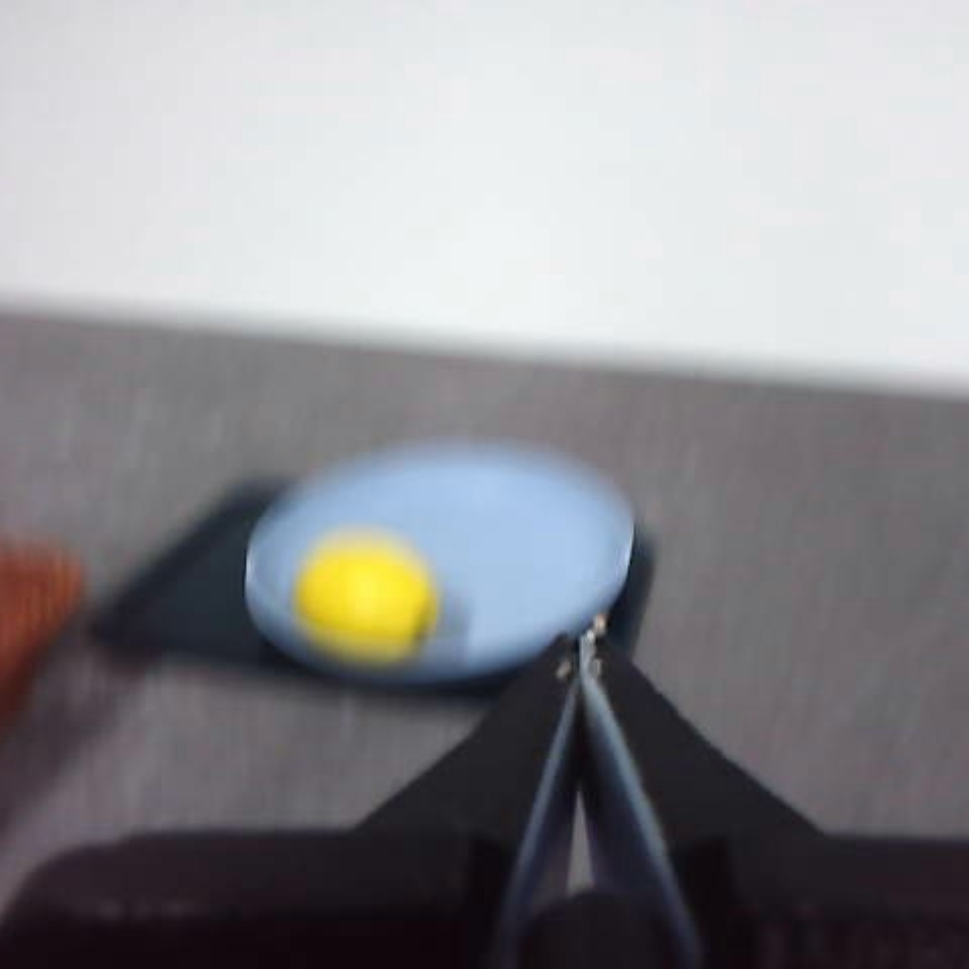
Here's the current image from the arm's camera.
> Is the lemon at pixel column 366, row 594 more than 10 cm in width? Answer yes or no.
No
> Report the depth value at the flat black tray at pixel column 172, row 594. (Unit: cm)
48.0
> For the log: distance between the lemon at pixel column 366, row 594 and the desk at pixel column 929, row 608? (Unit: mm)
294
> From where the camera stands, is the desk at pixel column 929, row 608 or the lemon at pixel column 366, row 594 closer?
lemon
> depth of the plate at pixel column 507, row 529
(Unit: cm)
52.3
